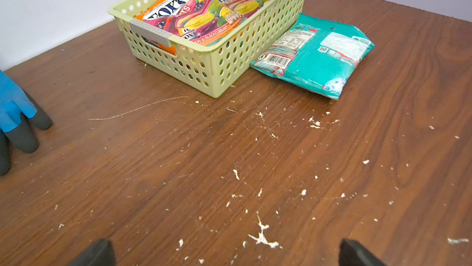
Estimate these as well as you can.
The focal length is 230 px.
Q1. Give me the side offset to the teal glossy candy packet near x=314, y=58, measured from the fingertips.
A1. Centering the tool tip on the teal glossy candy packet near x=314, y=58 calls for a sideways translation of 13.1 centimeters right.

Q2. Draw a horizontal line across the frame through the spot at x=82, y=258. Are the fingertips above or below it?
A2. The fingertips appear above the spot at x=82, y=258 in the frame.

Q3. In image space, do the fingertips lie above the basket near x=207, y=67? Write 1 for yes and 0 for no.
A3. 0.

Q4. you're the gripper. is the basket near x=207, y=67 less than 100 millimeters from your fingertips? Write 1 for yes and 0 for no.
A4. 0

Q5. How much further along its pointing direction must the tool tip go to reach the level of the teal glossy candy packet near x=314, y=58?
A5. The forward offset of the teal glossy candy packet near x=314, y=58 from the gripper's fingertips along the approach axis is 27.0 centimeters.

